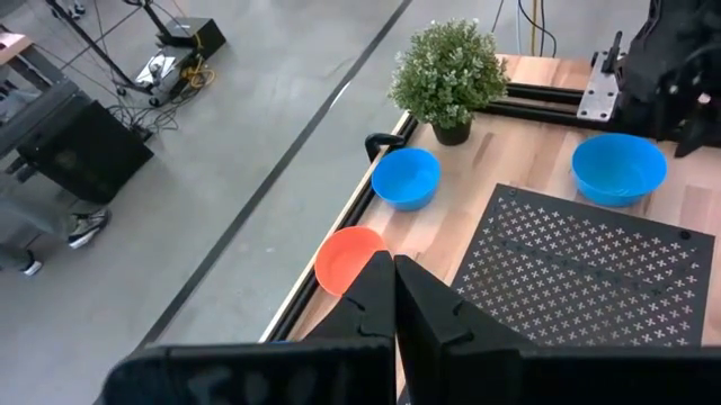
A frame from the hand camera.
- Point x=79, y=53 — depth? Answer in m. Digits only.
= 3.191
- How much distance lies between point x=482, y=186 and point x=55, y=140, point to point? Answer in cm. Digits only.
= 238.7
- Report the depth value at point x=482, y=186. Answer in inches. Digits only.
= 24.7
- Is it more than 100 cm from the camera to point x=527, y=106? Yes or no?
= No.
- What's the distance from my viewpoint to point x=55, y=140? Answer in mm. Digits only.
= 2008
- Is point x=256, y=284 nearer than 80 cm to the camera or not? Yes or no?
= No.
